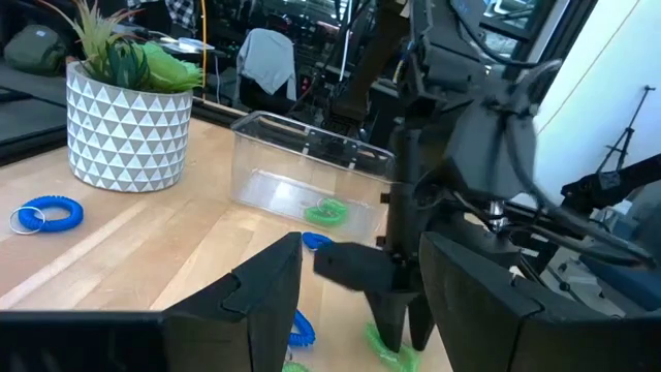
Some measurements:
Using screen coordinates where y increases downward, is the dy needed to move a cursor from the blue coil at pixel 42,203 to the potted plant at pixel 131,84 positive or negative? Negative.
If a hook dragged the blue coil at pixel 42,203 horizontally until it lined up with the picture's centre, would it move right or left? Right.
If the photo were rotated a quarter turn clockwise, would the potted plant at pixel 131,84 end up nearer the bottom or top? Top.
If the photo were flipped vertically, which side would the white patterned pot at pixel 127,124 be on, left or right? Left.
